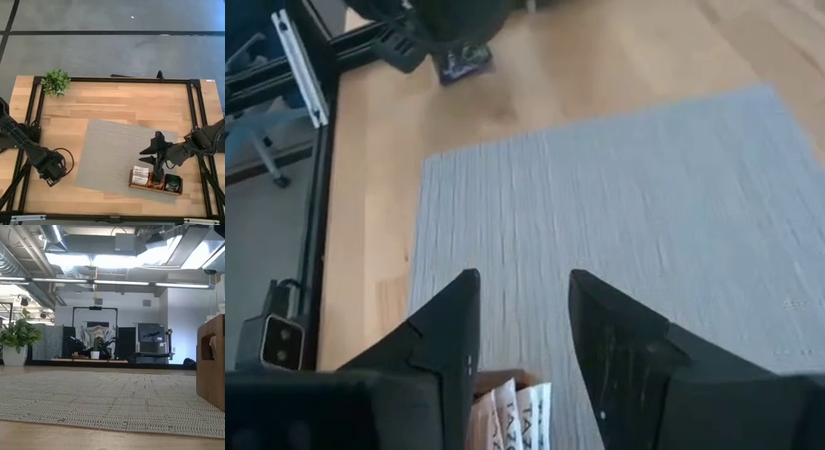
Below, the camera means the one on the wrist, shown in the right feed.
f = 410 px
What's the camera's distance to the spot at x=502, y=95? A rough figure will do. 0.48 meters.
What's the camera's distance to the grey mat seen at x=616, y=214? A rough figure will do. 0.36 meters.
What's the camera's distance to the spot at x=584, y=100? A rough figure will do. 0.45 meters.
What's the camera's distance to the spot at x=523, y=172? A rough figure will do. 0.41 meters.
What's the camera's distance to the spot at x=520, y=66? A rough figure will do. 0.50 meters.
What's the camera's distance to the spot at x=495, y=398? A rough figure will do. 0.23 meters.
